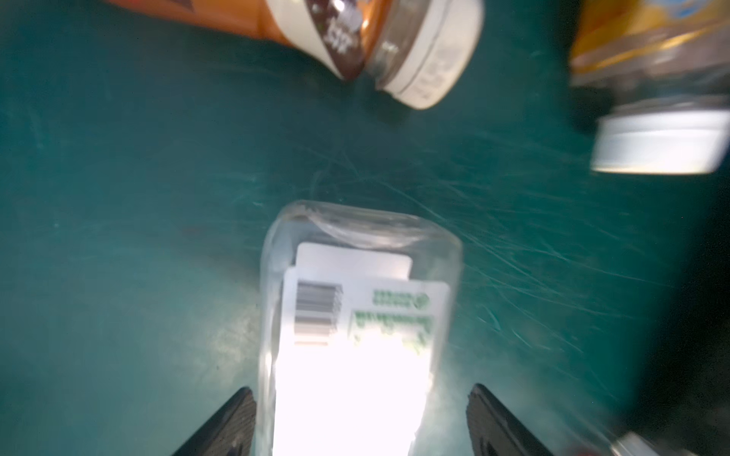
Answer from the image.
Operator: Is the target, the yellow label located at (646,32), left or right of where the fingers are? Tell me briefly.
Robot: Pretty sure it's right.
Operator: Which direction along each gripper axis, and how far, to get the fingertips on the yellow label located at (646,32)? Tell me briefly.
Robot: Shift 8.3 centimetres right, 10.6 centimetres up and 2.9 centimetres forward.
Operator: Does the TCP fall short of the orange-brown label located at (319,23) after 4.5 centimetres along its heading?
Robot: no
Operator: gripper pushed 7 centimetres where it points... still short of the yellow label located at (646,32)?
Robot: no
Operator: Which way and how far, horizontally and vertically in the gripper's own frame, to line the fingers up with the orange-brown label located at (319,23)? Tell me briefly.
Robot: Go 0.9 centimetres left and 10.6 centimetres up.
